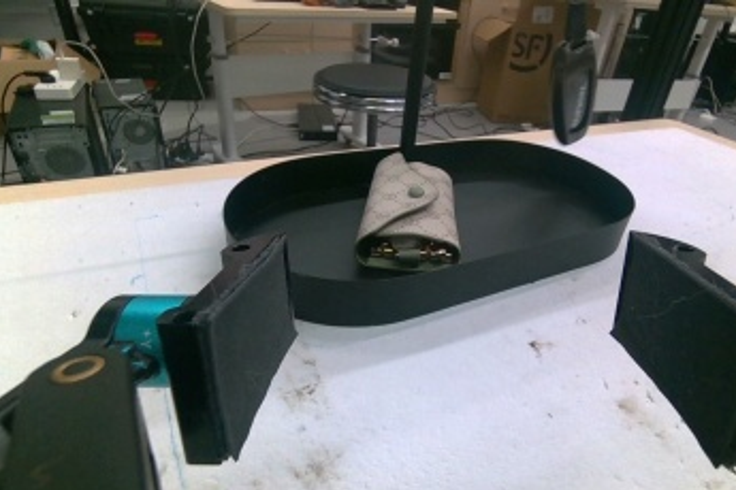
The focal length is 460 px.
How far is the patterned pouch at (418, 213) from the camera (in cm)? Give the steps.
Physical size ≈ 5.6 cm
Edge pixels: (365, 208), (454, 218)
Size in the image = sqrt((454 - 365)^2 + (218 - 208)^2) = 90 px
Depth = focal length * physical size / size in the image = 460 * 5.6 / 90 = 28.6 cm
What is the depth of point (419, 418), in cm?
19.9
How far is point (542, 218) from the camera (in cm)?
36.4
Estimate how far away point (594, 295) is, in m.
0.286
